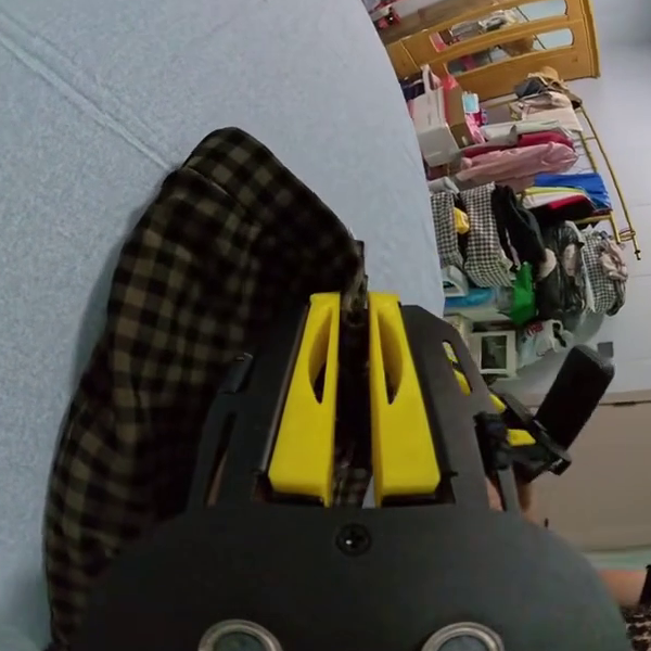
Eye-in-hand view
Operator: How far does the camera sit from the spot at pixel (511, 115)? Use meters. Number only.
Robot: 1.97
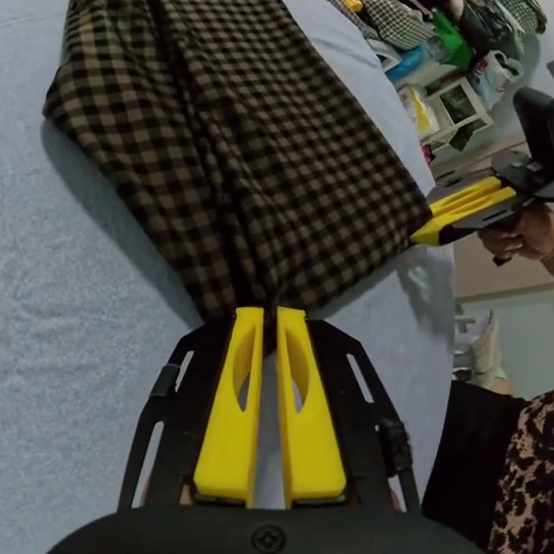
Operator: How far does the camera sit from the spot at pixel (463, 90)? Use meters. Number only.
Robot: 1.43
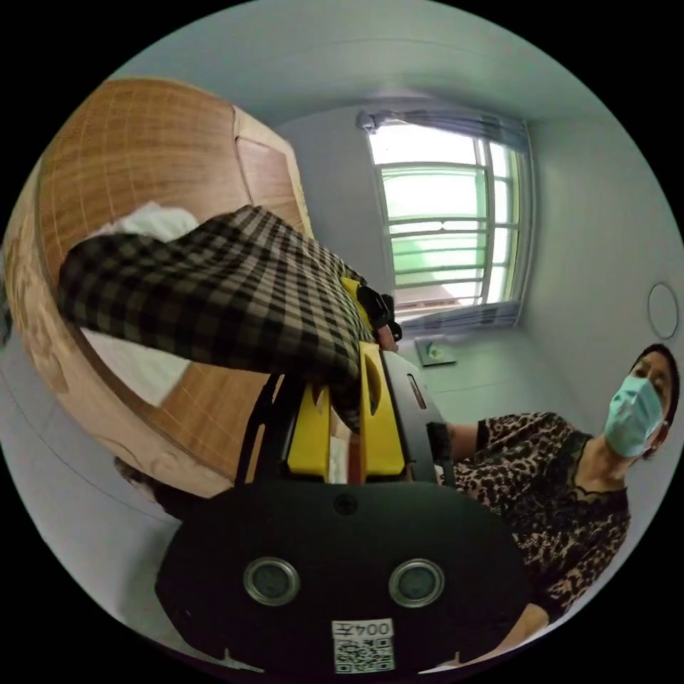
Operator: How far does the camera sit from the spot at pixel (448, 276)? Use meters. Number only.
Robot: 2.65
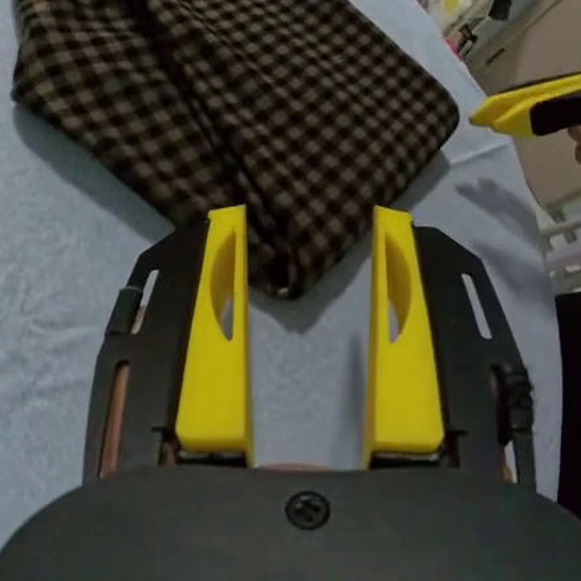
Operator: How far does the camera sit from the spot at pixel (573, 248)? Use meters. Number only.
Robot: 1.41
